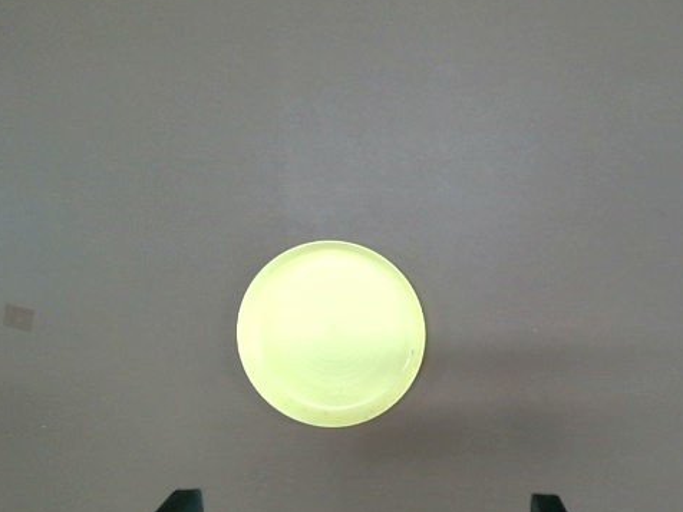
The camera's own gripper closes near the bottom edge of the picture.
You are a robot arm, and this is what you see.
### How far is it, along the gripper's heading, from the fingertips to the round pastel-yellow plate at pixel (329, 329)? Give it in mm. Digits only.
399

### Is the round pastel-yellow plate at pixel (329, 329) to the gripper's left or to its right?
left

